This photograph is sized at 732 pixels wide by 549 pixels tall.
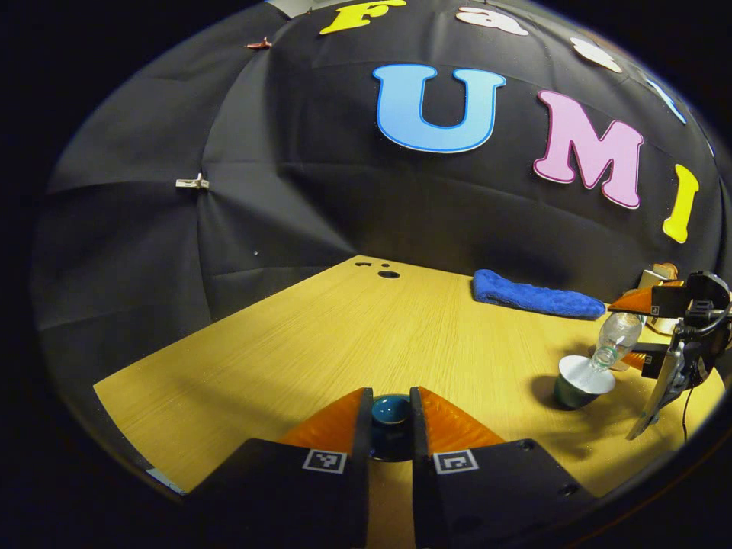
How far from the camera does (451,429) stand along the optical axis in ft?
0.27

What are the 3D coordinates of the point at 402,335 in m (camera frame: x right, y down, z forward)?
(0.050, 0.097, 0.323)

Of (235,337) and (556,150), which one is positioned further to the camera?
(556,150)

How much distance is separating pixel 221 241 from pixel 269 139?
1.195ft

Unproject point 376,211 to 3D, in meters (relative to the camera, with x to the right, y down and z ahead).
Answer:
(0.027, -0.199, 0.654)

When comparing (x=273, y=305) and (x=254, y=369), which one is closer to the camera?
(x=254, y=369)

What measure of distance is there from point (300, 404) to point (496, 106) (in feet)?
2.44

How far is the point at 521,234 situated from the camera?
521 millimetres

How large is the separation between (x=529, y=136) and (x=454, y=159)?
21.9 centimetres

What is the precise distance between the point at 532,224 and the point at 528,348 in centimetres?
38.4

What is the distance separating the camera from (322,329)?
0.32 meters

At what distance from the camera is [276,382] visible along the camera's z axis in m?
0.20

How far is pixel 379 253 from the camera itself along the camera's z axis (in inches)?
28.25

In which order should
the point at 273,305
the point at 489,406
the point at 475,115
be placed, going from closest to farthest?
the point at 489,406
the point at 273,305
the point at 475,115

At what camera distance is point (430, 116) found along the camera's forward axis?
1.516 feet

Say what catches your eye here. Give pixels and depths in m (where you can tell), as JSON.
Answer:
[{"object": "wooden table", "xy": [355, 335], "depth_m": 0.311}, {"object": "bottle", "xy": [611, 343]}, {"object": "blue towel", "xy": [534, 297], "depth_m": 0.479}, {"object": "teacup lid", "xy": [390, 412], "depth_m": 0.110}]

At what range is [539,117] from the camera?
0.36m

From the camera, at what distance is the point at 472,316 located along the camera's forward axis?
406mm
